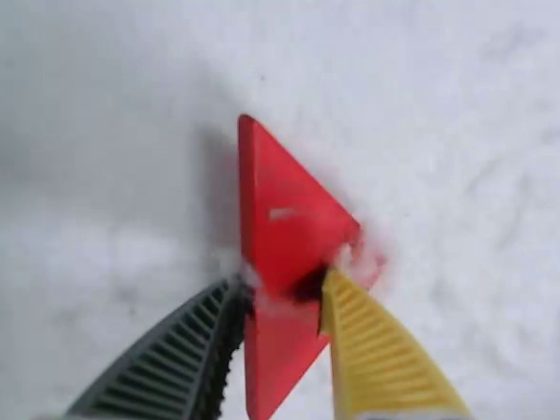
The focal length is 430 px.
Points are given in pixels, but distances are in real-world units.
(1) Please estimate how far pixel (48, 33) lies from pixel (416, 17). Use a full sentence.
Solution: From pixel (48, 33) to pixel (416, 17) it is 3.0 inches.
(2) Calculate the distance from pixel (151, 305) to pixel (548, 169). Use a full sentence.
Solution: Measured in 3D, the distance from pixel (151, 305) to pixel (548, 169) is 4.5 inches.
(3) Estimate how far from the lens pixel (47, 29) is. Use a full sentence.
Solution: Seen from the camera, pixel (47, 29) lies at a depth of 3.5 inches.
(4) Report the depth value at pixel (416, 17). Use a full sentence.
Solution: The depth of pixel (416, 17) is 3.5 inches.
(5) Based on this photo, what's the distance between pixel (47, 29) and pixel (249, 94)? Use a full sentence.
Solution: The actual distance between pixel (47, 29) and pixel (249, 94) is close to 1.7 inches.
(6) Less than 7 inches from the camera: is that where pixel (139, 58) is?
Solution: yep
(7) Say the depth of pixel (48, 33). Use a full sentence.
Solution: Measured from the camera, pixel (48, 33) is 3.6 inches away.
